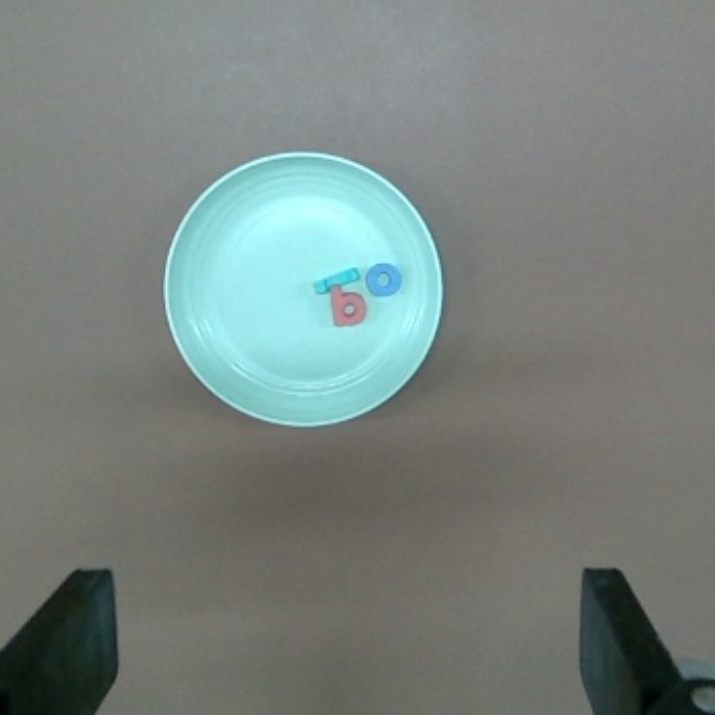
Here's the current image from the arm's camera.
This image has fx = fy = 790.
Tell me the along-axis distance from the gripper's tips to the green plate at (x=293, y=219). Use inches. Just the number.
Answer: 16.6
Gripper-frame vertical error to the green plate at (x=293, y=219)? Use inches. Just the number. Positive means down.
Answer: -3.0
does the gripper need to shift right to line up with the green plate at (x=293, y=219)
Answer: nope
